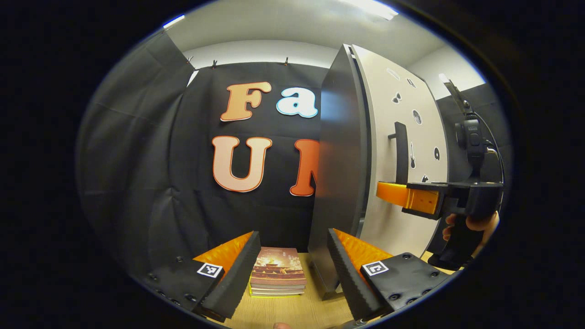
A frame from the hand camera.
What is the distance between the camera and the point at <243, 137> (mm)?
682 millimeters from the camera.

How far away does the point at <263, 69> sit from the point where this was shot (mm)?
It's about 741 millimeters away.

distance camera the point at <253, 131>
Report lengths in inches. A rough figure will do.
The point at <253, 131> sits about 27 inches away.

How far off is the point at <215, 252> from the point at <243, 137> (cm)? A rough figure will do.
67 centimeters

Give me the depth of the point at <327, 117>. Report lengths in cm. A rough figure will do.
I'd say 48 centimeters.

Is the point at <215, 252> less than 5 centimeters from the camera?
No.

